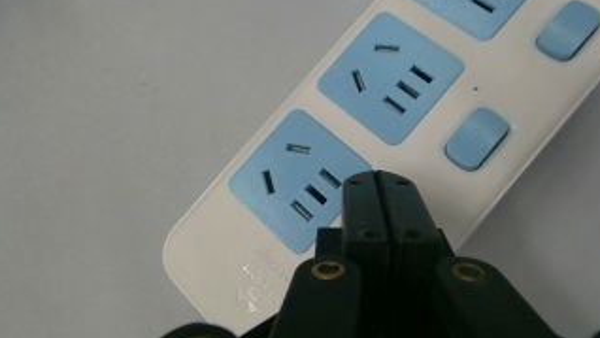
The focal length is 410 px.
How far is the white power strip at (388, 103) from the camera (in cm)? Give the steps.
Real size ≈ 6.8 cm
Opposite edges: (329, 51), (495, 199)
Apparent size = √((495 − 329)² + (199 − 51)²) = 222 px
Depth = focal length × real size / apparent size = 410 × 6.8 / 222 = 12.6 cm
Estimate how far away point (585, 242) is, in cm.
12.9
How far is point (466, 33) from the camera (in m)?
0.123
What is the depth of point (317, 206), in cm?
12.0
